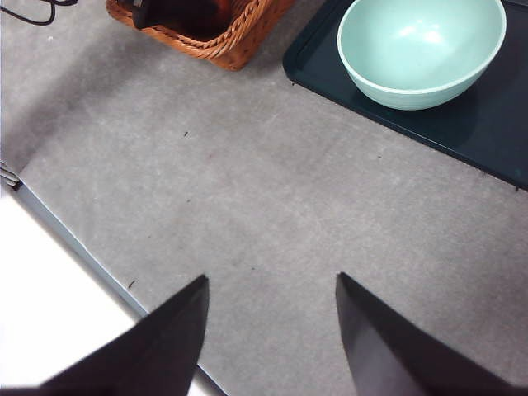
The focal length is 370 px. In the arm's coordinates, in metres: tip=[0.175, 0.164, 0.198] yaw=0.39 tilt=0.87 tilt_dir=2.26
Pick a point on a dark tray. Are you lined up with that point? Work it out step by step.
Dark tray: at (495, 133)
Where the gripper would land if lowered straight down: (348, 337)
Gap right in the image ≈ 0.128 m
Gap up in the image ≈ 0.148 m
Image right, in the arm's axes = (cos(yaw), sin(yaw)) = (cos(0.39), sin(0.39)) = (0.925, 0.380)
Image up, in the arm's axes = (-sin(yaw), cos(yaw)) = (-0.380, 0.925)
Move = gap right × image right + gap up × image up = 0.128 × (0.925, 0.380) + 0.148 × (-0.380, 0.925) = (0.062, 0.186) m
New position = tip + move = (0.175, 0.164) + (0.062, 0.186) = (0.237, 0.350) m
Length of the move = √(0.062² + 0.186²) = 0.196 m
Lined up (within 0.02 m)? 0.196 ≥ 0.02, so no
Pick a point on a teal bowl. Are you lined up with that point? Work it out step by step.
Teal bowl: at (421, 49)
Where the gripper would land if lowered straight down: (348, 337)
Gap right in the image ≈ 0.087 m
Gap up in the image ≈ 0.243 m
Image right, in the arm's axes = (cos(yaw), sin(yaw)) = (cos(0.39), sin(0.39)) = (0.925, 0.380)
Image up, in the arm's axes = (-sin(yaw), cos(yaw)) = (-0.380, 0.925)
Move = gap right × image right + gap up × image up = 0.087 × (0.925, 0.380) + 0.243 × (-0.380, 0.925) = (-0.012, 0.258) m
New position = tip + move = (0.175, 0.164) + (-0.012, 0.258) = (0.163, 0.422) m
Length of the move = √((-0.012)² + 0.258²) = 0.258 m
Lined up (within 0.02 m)? 0.258 ≥ 0.02, so no
